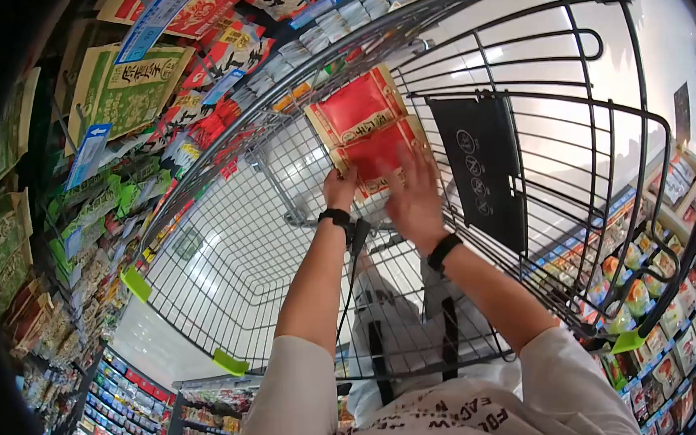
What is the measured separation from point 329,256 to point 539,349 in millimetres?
339

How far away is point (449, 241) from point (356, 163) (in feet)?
0.880

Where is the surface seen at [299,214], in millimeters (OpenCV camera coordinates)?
(-128, -9, 659)

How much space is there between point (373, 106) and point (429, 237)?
313 mm

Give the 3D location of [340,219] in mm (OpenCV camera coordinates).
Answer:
(-13, 3, 461)

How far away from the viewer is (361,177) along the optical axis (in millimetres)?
564

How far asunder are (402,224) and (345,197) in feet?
0.454

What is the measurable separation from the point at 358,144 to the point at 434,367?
0.494 m

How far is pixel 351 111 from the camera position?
0.518 meters

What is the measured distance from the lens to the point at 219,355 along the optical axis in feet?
1.631

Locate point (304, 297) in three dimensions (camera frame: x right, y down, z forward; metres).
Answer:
(-0.062, 0.111, 0.338)

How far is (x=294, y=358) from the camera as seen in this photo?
0.842 feet

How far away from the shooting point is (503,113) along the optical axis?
0.243 meters

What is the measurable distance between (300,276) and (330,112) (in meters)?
0.353

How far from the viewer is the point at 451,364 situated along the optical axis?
1.338 ft

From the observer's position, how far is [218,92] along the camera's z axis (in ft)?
1.291

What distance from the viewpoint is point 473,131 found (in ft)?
1.015

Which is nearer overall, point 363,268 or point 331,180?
point 331,180

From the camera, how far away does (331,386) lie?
10.65 inches
